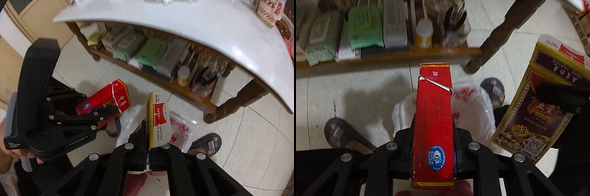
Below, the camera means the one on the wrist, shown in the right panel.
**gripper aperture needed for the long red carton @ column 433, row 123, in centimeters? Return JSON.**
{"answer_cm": 2.3}

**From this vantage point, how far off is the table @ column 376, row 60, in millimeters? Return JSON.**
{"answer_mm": 417}

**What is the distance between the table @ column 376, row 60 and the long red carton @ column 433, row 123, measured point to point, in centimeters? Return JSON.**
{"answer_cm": 38.2}

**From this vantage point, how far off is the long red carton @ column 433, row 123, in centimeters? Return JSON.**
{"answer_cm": 8.5}

